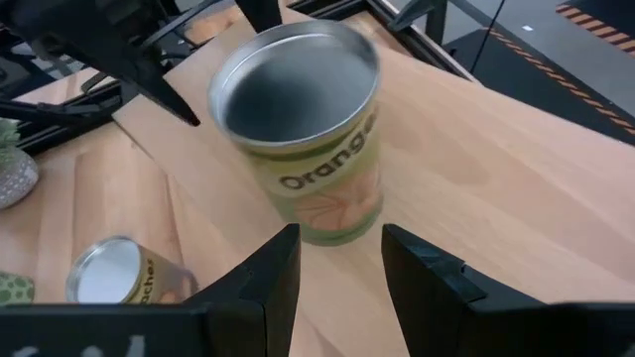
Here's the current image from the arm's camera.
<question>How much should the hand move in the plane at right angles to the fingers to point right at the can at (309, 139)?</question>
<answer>1.3 cm left / 3.0 cm up</answer>
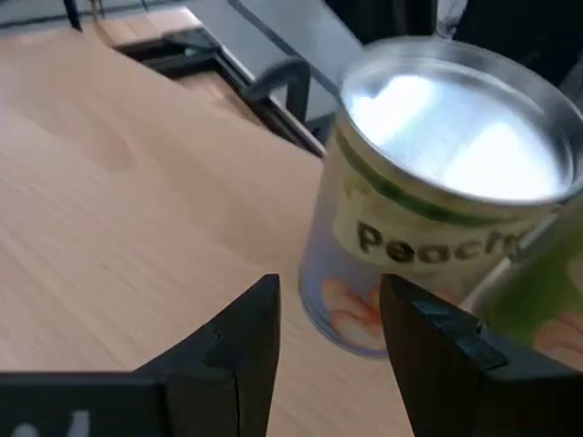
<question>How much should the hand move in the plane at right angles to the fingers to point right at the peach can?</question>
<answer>2.4 cm right / 2.6 cm up</answer>
